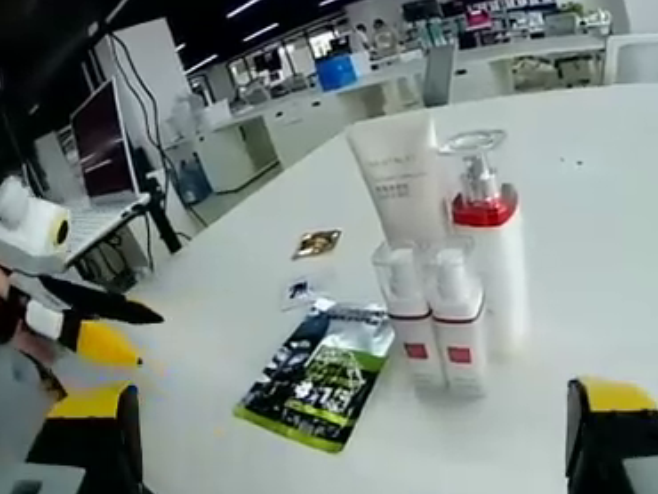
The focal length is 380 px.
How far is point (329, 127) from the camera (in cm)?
284.9
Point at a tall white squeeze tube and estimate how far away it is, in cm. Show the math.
Location: (397, 151)
Edges: (368, 188), (438, 174)
Size in the image = √((438 − 368)² + (188 − 174)²) = 71 px
True size ≈ 4.7 cm
Distance from the camera = focal length × true size ÷ size in the image = 380 × 4.7 ÷ 71 = 25.2 cm
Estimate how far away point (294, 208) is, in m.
0.703
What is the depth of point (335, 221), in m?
0.589
